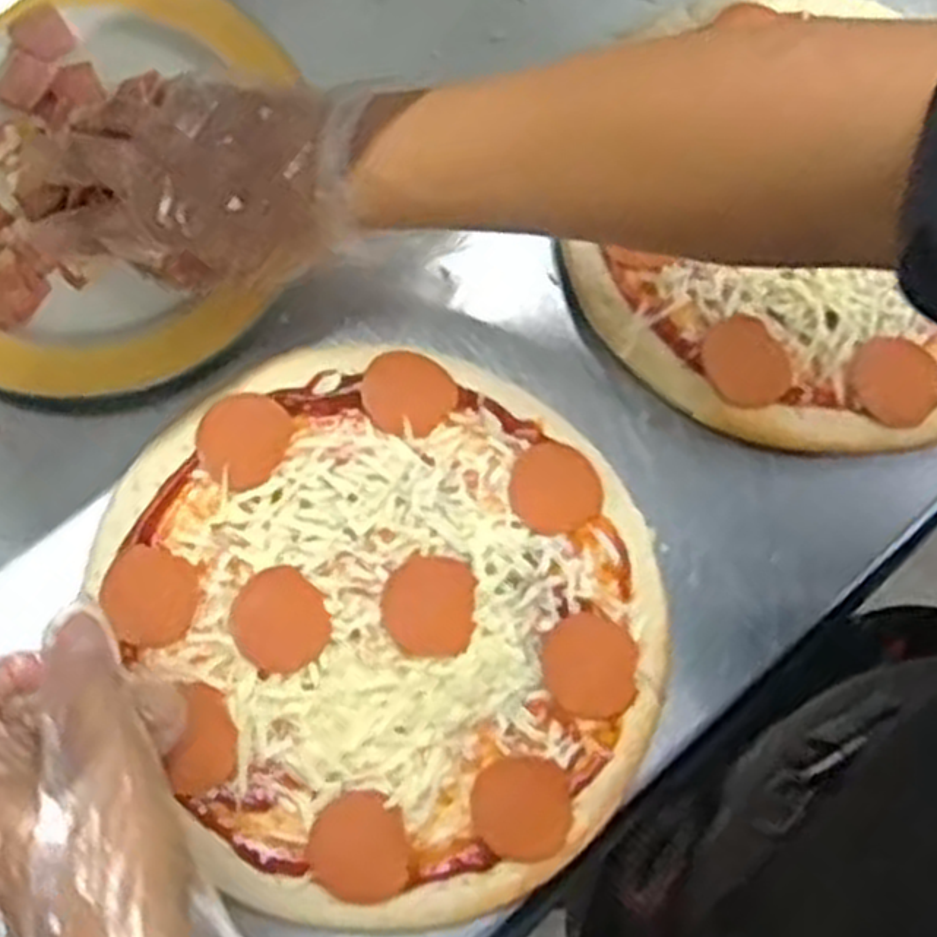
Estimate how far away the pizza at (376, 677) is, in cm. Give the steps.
Edges: (83, 592), (666, 592)
True span ≈ 27.2 cm
Span in the image = 666 − 83 = 583 px
Focal length ≈ 1140 px
Distance from the camera = focal length × true span ÷ span in the image = 1140 × 27.2 ÷ 583 = 53.2 cm
